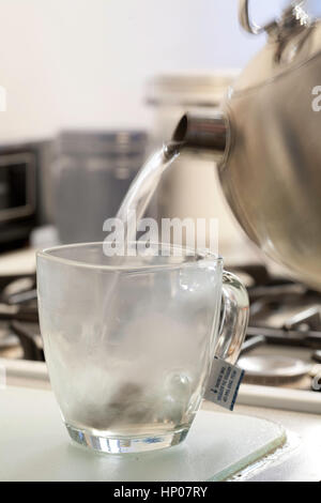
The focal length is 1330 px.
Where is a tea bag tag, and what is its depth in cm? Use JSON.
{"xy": [224, 383], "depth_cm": 62.2}
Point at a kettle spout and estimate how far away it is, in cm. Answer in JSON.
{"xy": [202, 134], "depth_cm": 70.5}
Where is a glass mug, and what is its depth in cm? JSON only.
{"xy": [134, 339], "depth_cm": 55.9}
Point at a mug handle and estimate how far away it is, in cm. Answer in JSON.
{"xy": [232, 318], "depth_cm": 61.7}
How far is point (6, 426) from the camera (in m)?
0.610
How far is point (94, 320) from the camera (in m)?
0.562
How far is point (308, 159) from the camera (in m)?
0.682
